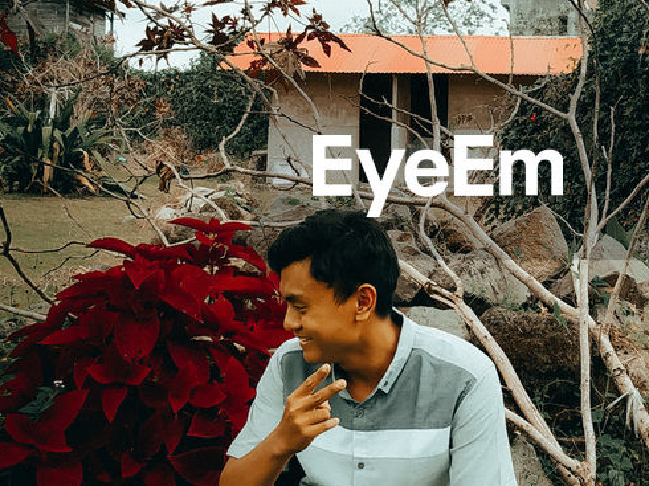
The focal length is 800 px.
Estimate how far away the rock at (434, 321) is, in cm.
353.3
